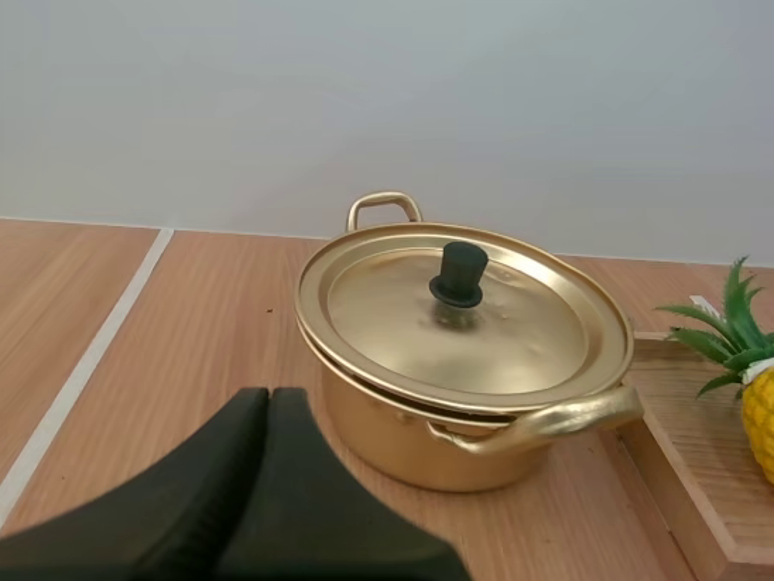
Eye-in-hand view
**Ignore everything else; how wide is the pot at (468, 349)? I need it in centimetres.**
Just about 15.7 cm.

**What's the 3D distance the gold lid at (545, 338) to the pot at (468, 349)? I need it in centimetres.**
approx 4.2 cm

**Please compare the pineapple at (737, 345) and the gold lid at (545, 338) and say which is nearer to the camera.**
The gold lid is nearer the lens.

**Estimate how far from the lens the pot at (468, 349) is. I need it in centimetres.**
25.2 cm or so.

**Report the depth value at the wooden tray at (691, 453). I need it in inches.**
I'd estimate 11.4 in.

